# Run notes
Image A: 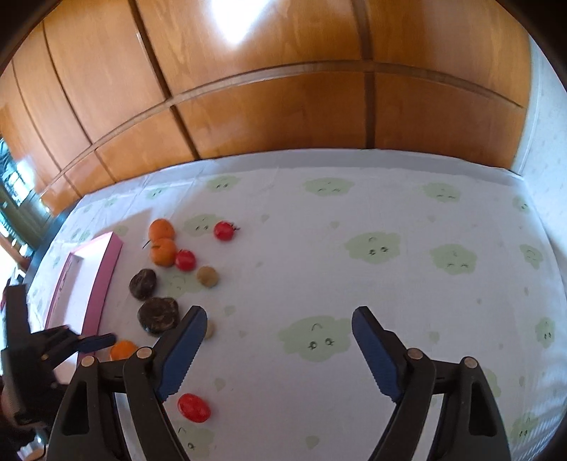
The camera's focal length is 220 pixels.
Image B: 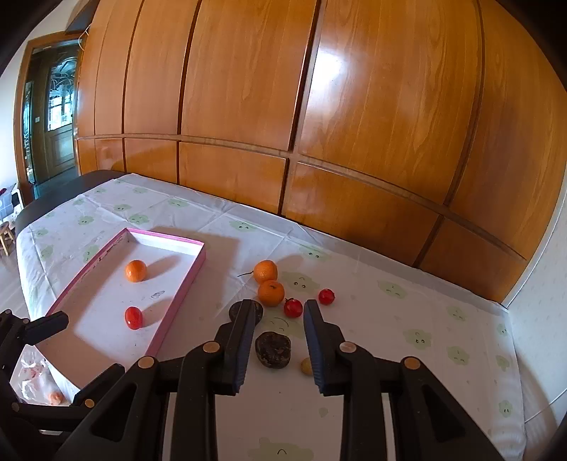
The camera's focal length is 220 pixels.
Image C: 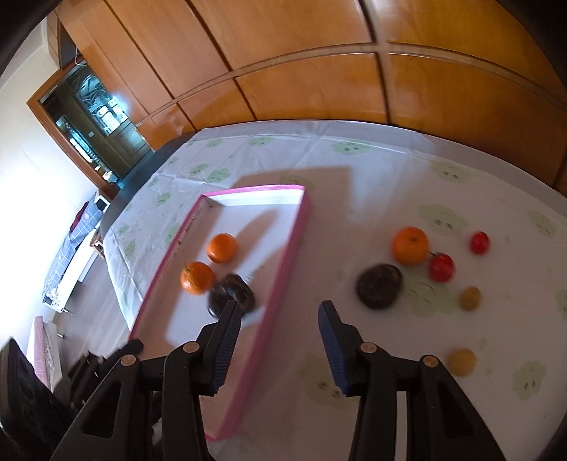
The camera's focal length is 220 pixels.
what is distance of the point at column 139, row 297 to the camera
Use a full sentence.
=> The camera is separated from the point at column 139, row 297 by 31.0 centimetres.
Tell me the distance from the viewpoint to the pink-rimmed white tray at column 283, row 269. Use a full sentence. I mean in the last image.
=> The depth of the pink-rimmed white tray at column 283, row 269 is 21.5 centimetres.
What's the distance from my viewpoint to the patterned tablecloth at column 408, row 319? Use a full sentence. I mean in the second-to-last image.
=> Along the camera's viewing axis, the patterned tablecloth at column 408, row 319 is 32.8 centimetres out.
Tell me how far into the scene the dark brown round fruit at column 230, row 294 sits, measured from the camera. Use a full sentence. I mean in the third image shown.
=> The depth of the dark brown round fruit at column 230, row 294 is 21.1 centimetres.
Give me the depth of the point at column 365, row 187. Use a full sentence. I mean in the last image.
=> The range from the camera to the point at column 365, row 187 is 26.4 centimetres.
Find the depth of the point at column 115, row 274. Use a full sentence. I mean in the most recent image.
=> The point at column 115, row 274 appears at a camera distance of 39.8 centimetres.
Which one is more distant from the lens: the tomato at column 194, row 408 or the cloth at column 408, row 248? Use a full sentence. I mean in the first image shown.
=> Of the tomato at column 194, row 408 and the cloth at column 408, row 248, the more distant from the viewpoint is the cloth.
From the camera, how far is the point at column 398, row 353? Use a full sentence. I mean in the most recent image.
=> The distance from the camera to the point at column 398, row 353 comes out to 15.6 centimetres.
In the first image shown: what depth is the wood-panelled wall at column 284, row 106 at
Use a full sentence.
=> The wood-panelled wall at column 284, row 106 sits 33.3 centimetres from the camera.
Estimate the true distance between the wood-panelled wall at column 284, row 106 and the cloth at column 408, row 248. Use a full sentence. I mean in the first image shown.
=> The vector from the wood-panelled wall at column 284, row 106 to the cloth at column 408, row 248 has a length of 31.1 centimetres.
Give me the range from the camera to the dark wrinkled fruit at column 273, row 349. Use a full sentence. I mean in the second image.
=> The dark wrinkled fruit at column 273, row 349 has a depth from the camera of 23.4 centimetres.
